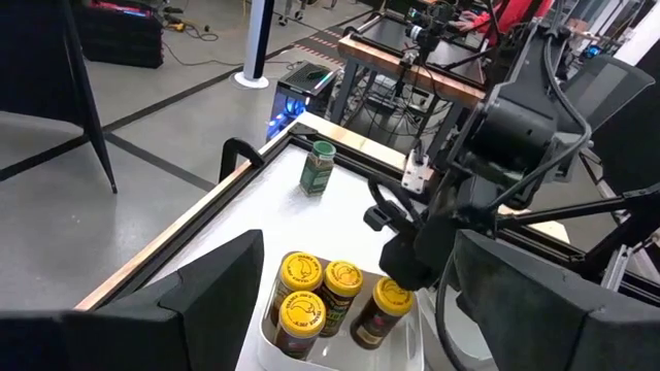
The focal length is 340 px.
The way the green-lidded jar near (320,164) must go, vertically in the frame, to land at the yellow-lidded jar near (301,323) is down.
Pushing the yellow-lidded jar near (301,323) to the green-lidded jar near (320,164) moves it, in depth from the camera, farther
